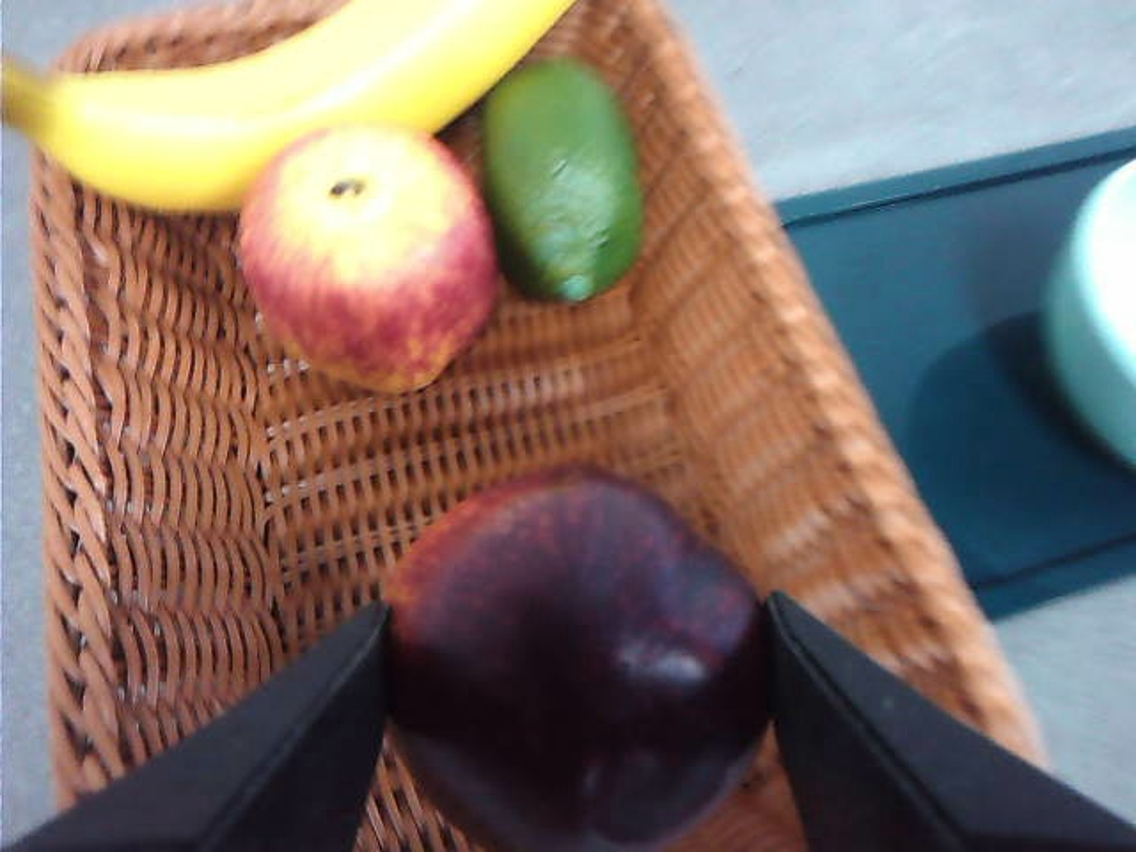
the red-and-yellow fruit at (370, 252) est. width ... 7.1 centimeters
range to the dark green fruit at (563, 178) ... 23.9 centimeters
